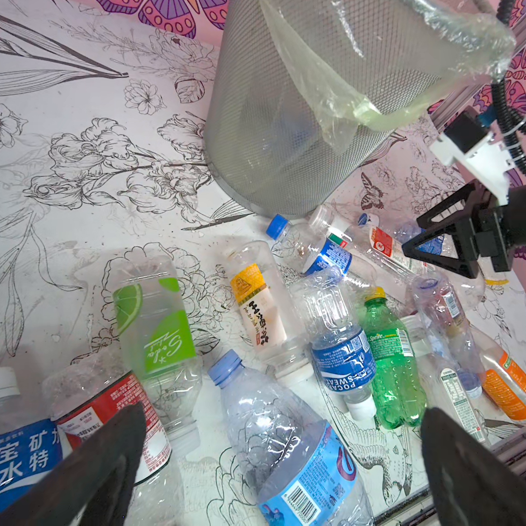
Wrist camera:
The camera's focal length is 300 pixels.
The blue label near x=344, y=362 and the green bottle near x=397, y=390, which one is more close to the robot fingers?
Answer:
The blue label sits closer.
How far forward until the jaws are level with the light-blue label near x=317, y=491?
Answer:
86 mm from the fingertips.
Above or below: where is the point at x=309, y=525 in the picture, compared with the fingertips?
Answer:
The point at x=309, y=525 appears below the fingertips in the picture.
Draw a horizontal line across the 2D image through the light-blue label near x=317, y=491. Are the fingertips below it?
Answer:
No.
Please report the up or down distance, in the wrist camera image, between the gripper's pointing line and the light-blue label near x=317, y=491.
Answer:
Shift 209 mm down to line up.
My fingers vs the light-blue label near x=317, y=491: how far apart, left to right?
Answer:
I'd say 30 mm to the right.
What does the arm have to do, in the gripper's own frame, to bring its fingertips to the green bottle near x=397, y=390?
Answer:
The gripper should go 129 mm to the right, 193 mm down and 175 mm forward.
